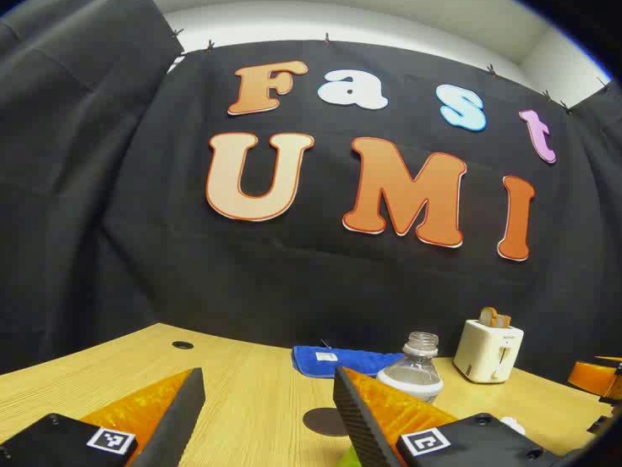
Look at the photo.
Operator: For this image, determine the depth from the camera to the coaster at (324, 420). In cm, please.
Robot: Approximately 32.3 centimetres
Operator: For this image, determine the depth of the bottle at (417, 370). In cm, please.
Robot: Approximately 18.5 centimetres
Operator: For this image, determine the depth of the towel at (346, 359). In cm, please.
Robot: Approximately 58.1 centimetres
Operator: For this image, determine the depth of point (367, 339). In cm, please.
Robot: Approximately 67.1 centimetres
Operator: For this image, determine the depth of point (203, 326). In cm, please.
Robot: Approximately 66.0 centimetres
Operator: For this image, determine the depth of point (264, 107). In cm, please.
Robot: Approximately 76.2 centimetres
